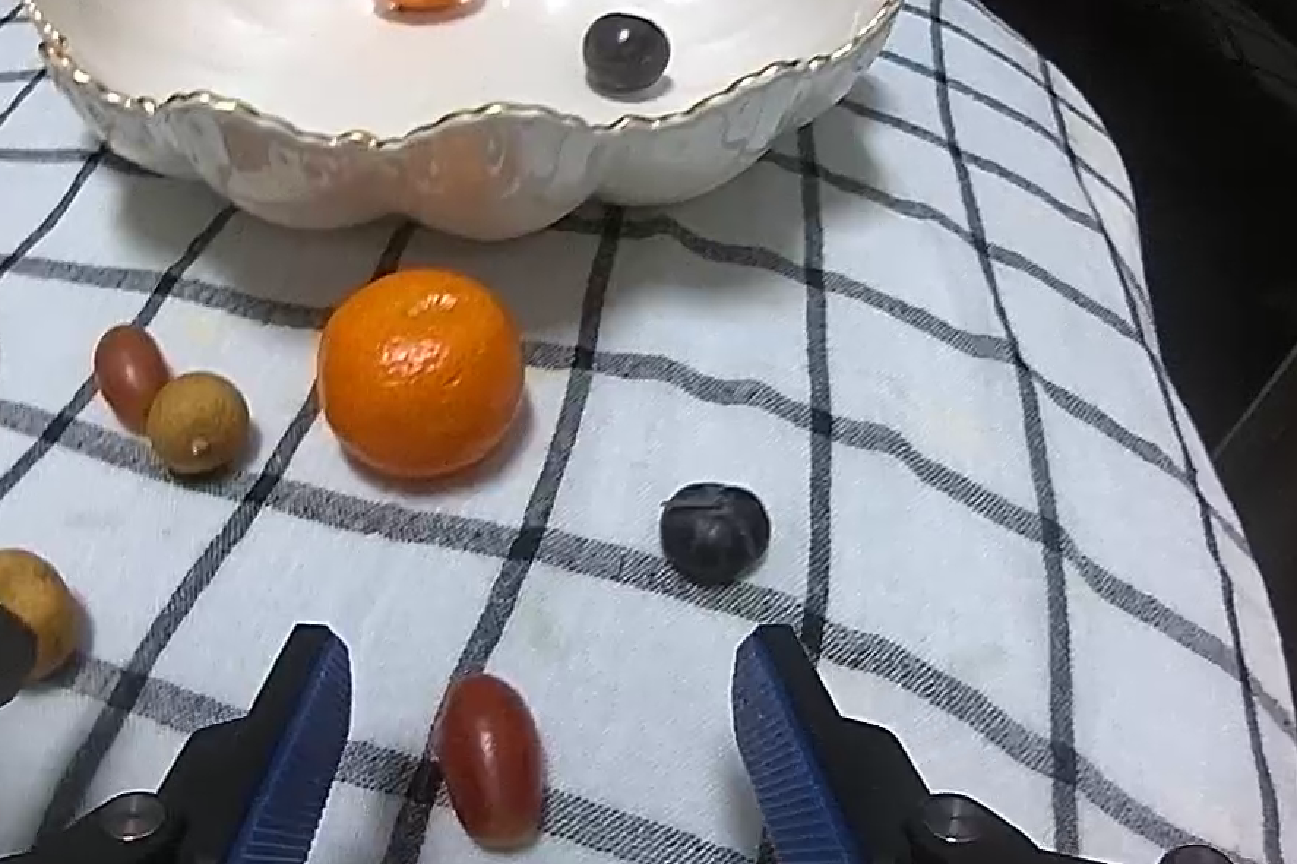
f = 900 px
Sliding the white scalloped bowl seen at x=266, y=157 straight sideways out of the frame, which way is the longer trip, left or right?
=> Right.
With y measured upward from the image's bottom edge, is the y of the red cherry tomato seen at x=487, y=759 less than the y of the blueberry seen at x=714, y=528?
=> Yes.
If this photo were flipped left to right, would the blueberry seen at x=714, y=528 appear to the left or right of the red cherry tomato seen at x=487, y=759?
=> Left.
